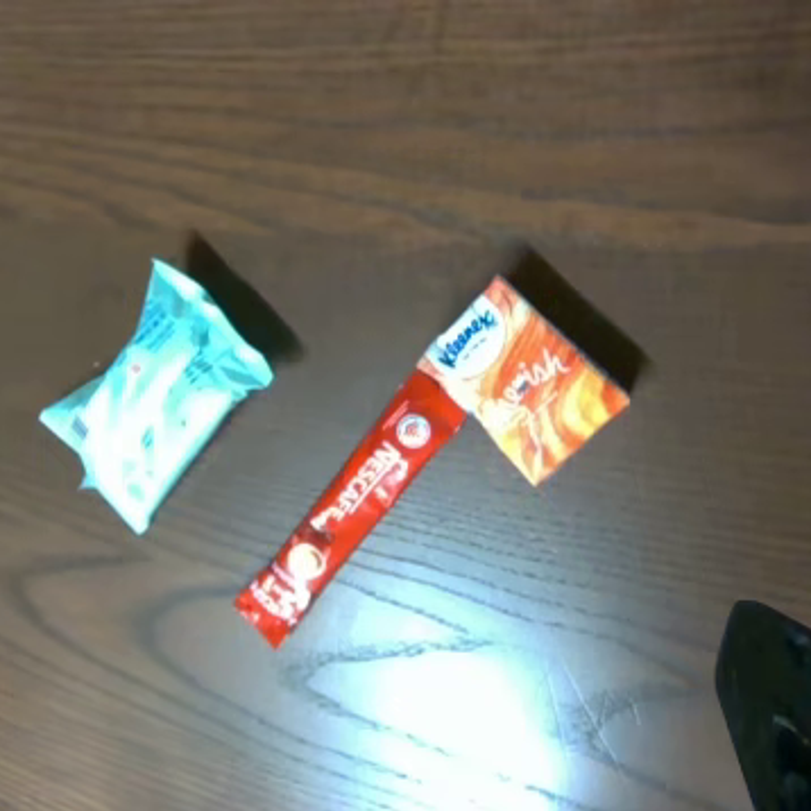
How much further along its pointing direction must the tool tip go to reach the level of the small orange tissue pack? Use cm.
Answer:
The approach-axis offset between the TCP and the small orange tissue pack is 20.4 centimeters.
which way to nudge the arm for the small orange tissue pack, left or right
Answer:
Relative to my fingers, the small orange tissue pack is on my right.
